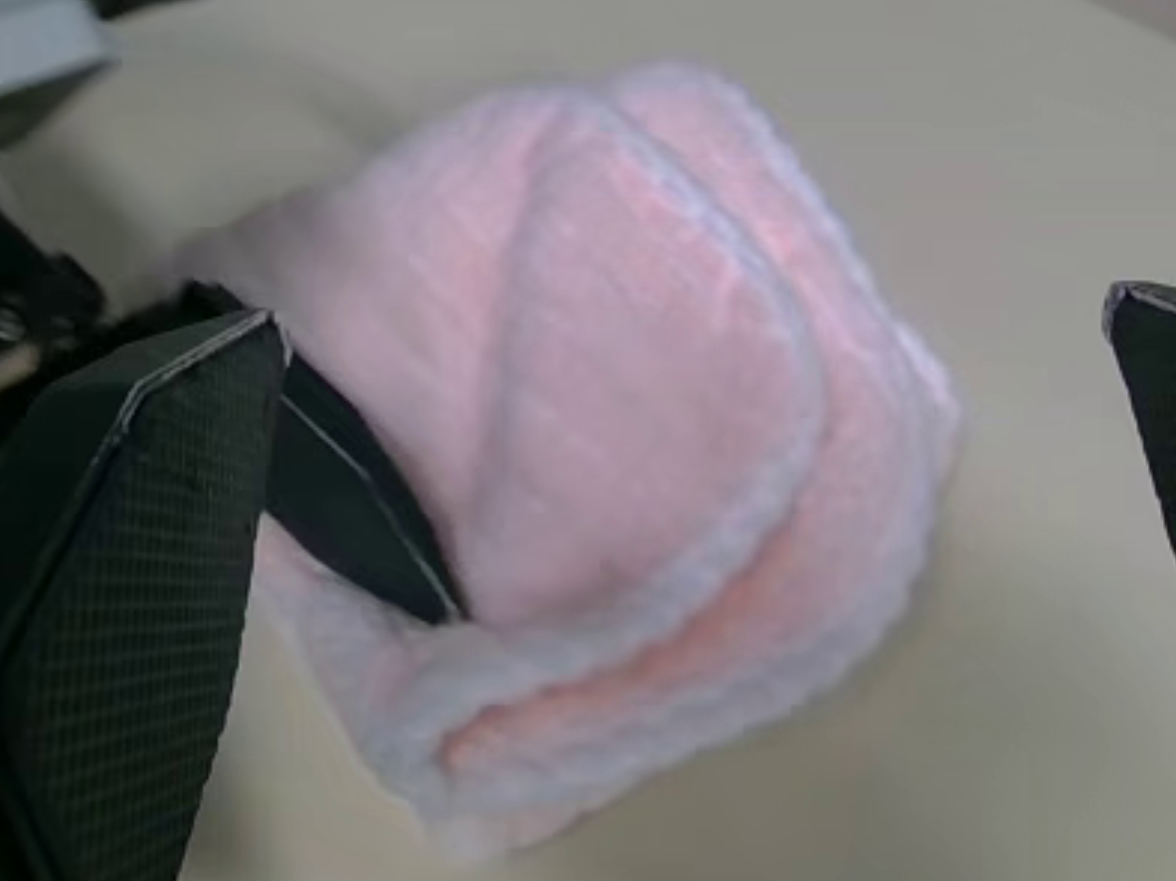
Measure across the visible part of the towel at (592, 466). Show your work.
Actual size ≈ 12.3 cm
Edges: (420, 131), (731, 737)
Apparent size = √((731 − 420)² + (737 − 131)²) = 681 px
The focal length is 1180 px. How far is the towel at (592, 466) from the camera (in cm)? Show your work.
Depth = focal length × actual size / apparent size = 1180 × 12.3 / 681 = 21.3 cm
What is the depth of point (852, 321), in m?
0.21
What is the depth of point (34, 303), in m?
0.17
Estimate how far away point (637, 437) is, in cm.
19.6
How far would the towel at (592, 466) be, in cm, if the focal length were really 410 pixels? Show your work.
Depth = focal length × actual size / apparent size = 410 × 12.3 / 681 = 7.4 cm
